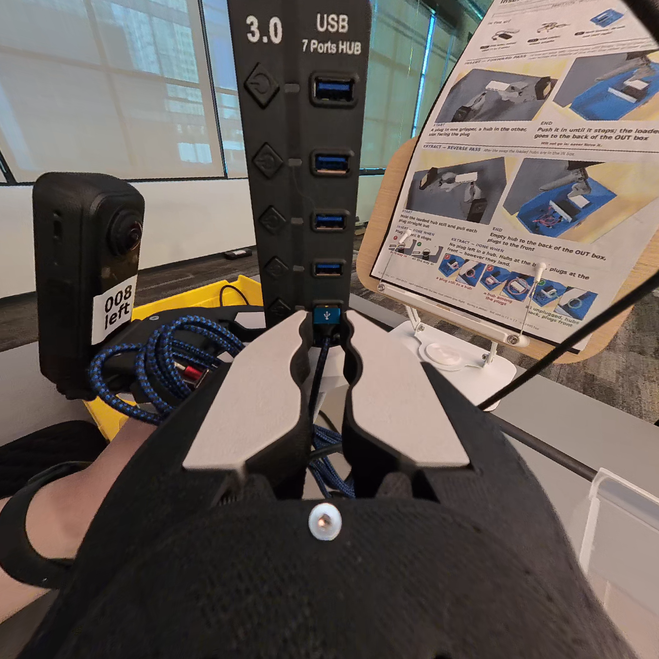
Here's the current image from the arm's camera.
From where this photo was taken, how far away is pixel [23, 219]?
Approximately 187.6cm.

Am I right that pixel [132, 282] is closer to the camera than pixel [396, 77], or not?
yes

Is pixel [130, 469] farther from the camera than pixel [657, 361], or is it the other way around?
Looks like pixel [657, 361].

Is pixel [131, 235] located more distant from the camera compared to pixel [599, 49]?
no

